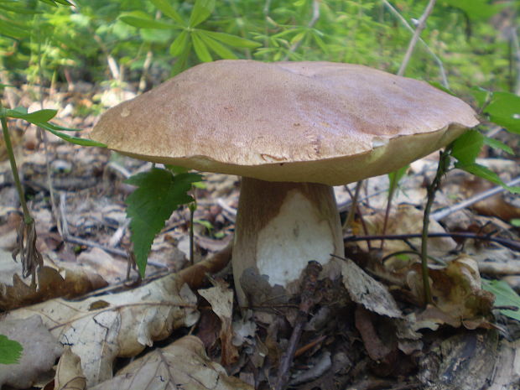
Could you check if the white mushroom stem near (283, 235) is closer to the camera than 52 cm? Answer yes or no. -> yes
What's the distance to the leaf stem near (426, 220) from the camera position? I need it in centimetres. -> roughly 21.9 cm
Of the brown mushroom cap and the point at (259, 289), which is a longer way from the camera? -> the point at (259, 289)
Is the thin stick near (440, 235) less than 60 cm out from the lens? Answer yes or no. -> yes
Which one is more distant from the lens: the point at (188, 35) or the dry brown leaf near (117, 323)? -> the point at (188, 35)
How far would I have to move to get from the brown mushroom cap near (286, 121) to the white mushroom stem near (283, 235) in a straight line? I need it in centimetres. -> roughly 6.2 cm
